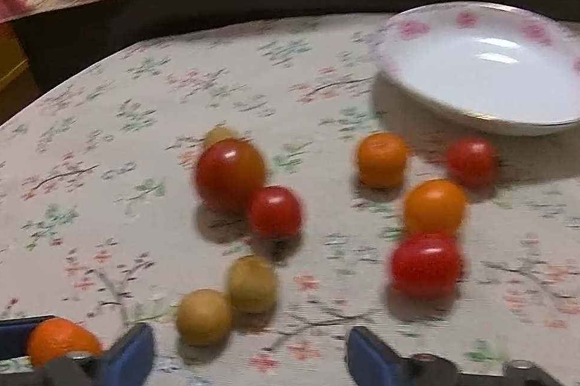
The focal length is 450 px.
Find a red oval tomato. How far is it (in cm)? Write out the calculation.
Location: (276, 216)
Opposite edges: (248, 212), (302, 212)
Apparent span = 302 - 248 = 54 px
Actual span: about 2.7 cm
Depth = focal length * actual span / apparent span = 450 * 2.7 / 54 = 22.5 cm
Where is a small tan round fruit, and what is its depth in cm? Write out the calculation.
Location: (252, 283)
Opposite edges: (251, 255), (251, 313)
Apparent span = 313 - 255 = 58 px
Actual span: about 2.6 cm
Depth = focal length * actual span / apparent span = 450 * 2.6 / 58 = 20.2 cm
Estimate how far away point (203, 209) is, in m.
0.26
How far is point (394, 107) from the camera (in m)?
0.29
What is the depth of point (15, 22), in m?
0.48
